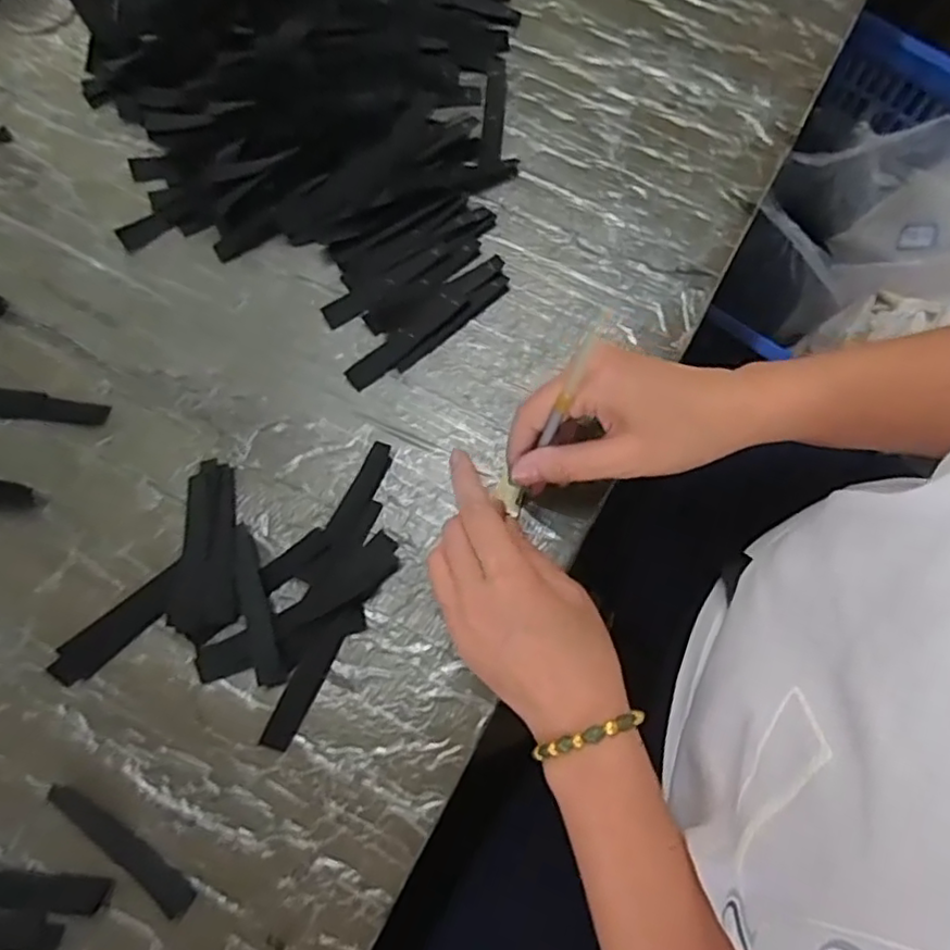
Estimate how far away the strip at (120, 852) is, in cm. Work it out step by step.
Endpoints: (56, 785), (186, 913)
Actual span ≈ 9.2 cm
Span in the image = √((186 - 56)² + (913 - 785)²) = 182 px
Focal length ≈ 680 px
Distance = focal length × actual span / span in the image = 680 × 9.2 / 182 = 34.4 cm
